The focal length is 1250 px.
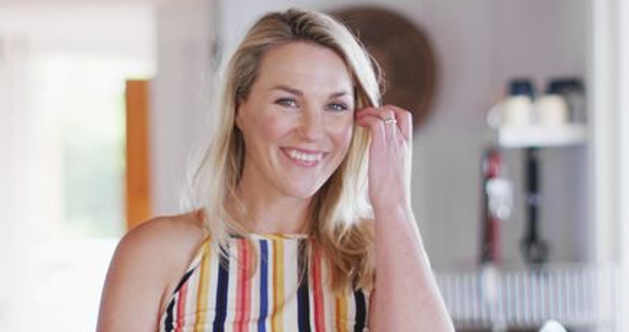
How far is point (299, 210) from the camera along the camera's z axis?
60.4 inches

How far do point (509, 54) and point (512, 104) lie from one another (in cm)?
65

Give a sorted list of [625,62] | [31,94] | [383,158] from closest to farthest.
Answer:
[383,158], [625,62], [31,94]

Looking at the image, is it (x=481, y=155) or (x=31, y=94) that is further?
(x=31, y=94)

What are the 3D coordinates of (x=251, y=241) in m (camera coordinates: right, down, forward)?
(-0.08, 0.09, 1.50)

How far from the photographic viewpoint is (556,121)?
11.8 feet

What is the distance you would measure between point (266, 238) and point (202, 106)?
2949 mm

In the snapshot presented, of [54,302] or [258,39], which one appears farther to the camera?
[54,302]

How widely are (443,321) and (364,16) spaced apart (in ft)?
9.09

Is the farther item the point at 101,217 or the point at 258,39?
the point at 101,217

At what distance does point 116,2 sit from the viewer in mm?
4561

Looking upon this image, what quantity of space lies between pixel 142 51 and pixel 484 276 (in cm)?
569

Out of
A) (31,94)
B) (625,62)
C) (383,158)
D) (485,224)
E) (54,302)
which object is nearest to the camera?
(383,158)

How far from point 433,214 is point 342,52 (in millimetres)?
2776

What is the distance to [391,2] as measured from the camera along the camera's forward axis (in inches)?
165

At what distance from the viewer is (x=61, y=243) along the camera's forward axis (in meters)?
10.3

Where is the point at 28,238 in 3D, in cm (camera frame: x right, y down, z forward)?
(-152, 39, 661)

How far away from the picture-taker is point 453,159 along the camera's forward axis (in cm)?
419

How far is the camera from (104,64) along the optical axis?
10.4 metres

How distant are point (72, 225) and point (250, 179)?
9449 millimetres

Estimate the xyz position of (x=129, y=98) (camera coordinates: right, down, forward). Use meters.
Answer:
(-1.36, -0.49, 9.14)

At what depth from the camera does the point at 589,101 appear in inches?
139

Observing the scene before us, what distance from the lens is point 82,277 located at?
9445 millimetres
